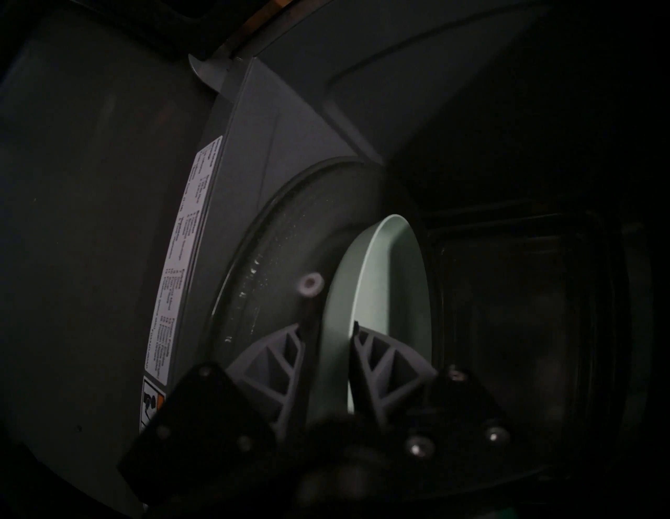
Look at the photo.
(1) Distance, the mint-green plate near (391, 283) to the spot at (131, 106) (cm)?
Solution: Straight line: 20.2 cm.
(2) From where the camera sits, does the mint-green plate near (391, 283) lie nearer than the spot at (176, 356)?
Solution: no
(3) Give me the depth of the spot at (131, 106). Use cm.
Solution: 11.7 cm.
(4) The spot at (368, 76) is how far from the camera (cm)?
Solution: It's roughly 14.6 cm from the lens.
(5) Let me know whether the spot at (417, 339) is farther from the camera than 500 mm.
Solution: no
